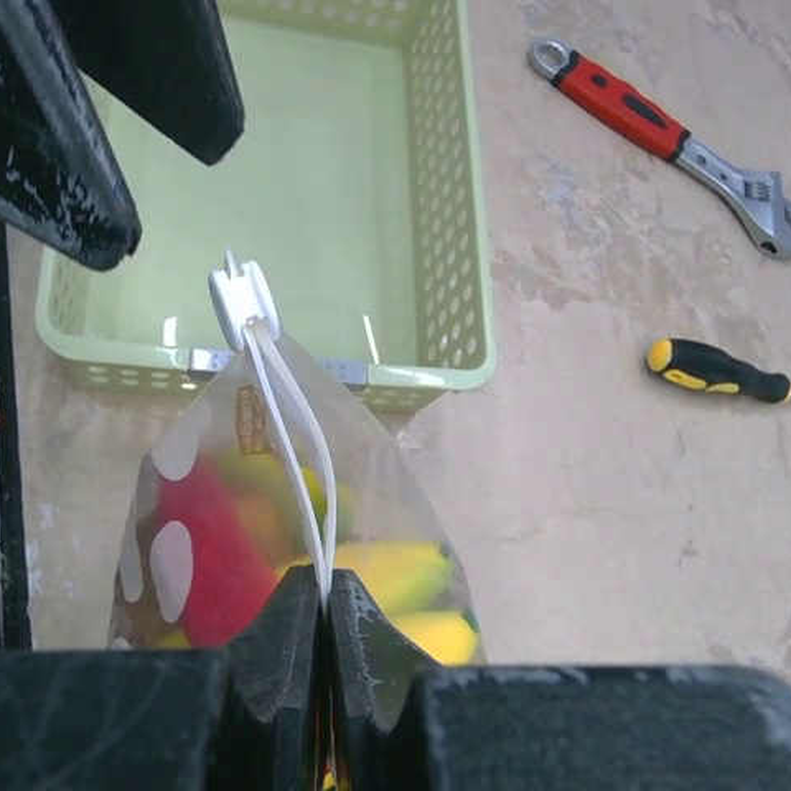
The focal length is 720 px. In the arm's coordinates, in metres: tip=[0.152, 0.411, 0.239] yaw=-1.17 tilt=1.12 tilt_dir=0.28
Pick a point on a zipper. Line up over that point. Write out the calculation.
Zipper: pixel (294, 429)
Spot straight below the gripper: (215, 639)
Error right in the image ≈ -0.010 m, ignoring height (the point only appears right of the landing spot because of the viewpoint)
Error up in the image ≈ 0.025 m
Image right, in the arm's axes = (cos(yaw), sin(yaw)) = (cos(-1.17), sin(-1.17)) = (0.390, -0.921)
Image up, in the arm's axes = (-sin(yaw), cos(yaw)) = (0.921, 0.390)
Move = error right · image right + error up · image up = -0.010 · (0.390, -0.921) + 0.025 · (0.921, 0.390) = (0.019, 0.019) m
New position = tip + move = (0.152, 0.411) + (0.019, 0.019) = (0.171, 0.430) m
Length of the move = √(0.019² + 0.019²) = 0.027 m
Lined up already (within 0.02 m)? 0.027 ≥ 0.02, so no
